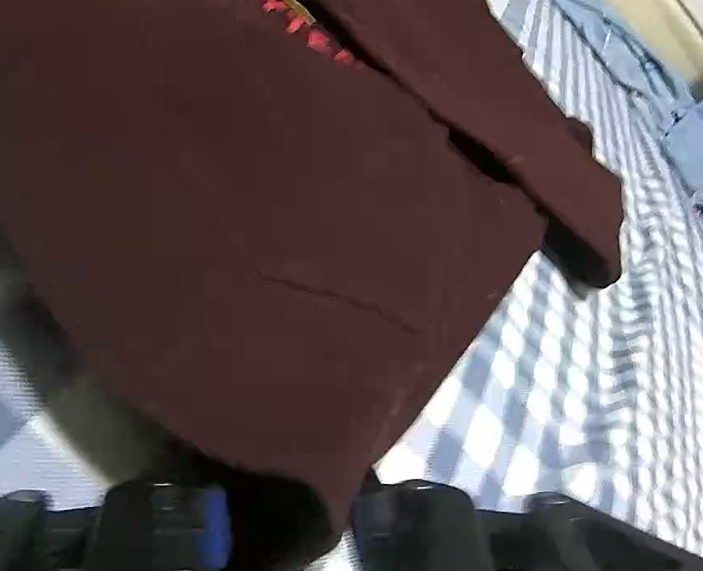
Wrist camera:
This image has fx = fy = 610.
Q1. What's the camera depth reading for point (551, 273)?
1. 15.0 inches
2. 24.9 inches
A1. 1

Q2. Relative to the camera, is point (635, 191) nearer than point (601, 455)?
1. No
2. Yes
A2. 1

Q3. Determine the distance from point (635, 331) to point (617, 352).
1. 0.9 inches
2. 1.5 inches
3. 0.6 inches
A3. 2

